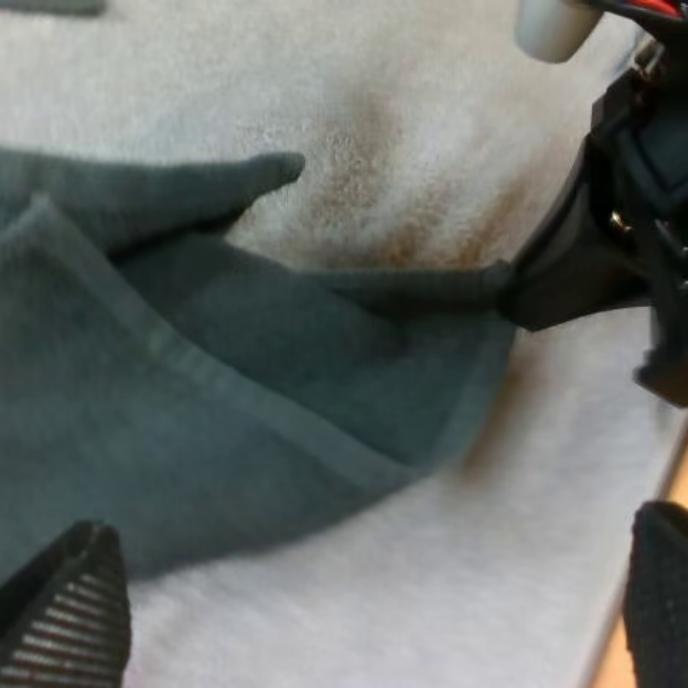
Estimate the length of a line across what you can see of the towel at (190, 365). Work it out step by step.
Physical span ≈ 16.0 cm
Edge pixels: (190, 165), (190, 561)
Apparent span = 561 − 165 = 396 px
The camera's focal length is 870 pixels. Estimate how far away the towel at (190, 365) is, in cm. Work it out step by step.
Distance from the camera = focal length × physical span ÷ apparent span = 870 × 16.0 ÷ 396 = 35.2 cm
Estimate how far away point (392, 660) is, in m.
0.327
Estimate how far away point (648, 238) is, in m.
0.266
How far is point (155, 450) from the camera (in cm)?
32.2
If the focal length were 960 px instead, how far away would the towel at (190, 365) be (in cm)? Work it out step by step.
Distance from the camera = focal length × physical span ÷ apparent span = 960 × 16.0 ÷ 396 = 38.8 cm
